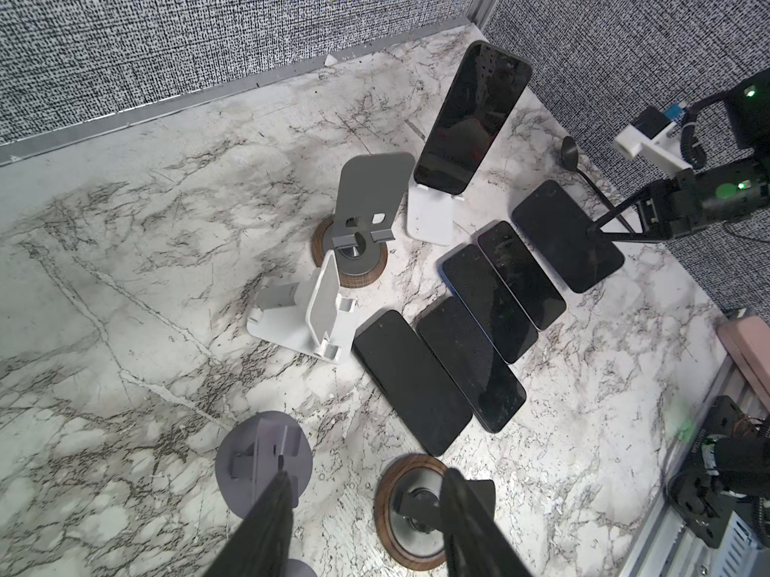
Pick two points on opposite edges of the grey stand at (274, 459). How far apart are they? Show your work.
True size ≈ 8.6 cm
Edge pixels: (215, 473), (311, 452)
Size in pixels = √((311 - 215)² + (473 - 452)²) = 98 px
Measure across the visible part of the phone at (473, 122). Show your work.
True size ≈ 6.9 cm
Edge pixels: (441, 108), (497, 133)
Size in pixels = √((497 - 441)² + (133 - 108)²) = 61 px
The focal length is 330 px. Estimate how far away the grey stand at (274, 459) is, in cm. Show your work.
Distance = focal length · true size / size in pixels = 330 · 8.6 / 98 = 29.0 cm
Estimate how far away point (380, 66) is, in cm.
52.7
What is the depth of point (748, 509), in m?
0.433
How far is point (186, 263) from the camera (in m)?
0.347
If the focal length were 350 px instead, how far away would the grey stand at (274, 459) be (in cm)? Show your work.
Distance = focal length · true size / size in pixels = 350 · 8.6 / 98 = 30.7 cm
